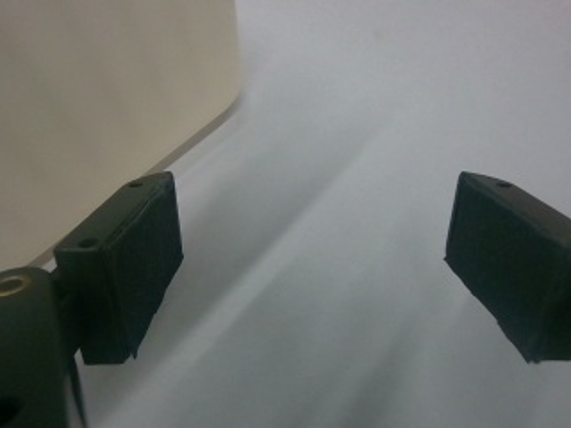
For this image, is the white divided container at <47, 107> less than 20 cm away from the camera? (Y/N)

Y.

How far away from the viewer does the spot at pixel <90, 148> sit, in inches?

4.8 in.

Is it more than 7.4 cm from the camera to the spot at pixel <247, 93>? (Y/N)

Y.

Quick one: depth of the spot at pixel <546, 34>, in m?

0.185 m.

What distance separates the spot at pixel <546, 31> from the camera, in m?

0.187 m.

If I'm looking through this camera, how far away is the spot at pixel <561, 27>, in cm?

18.7 cm.

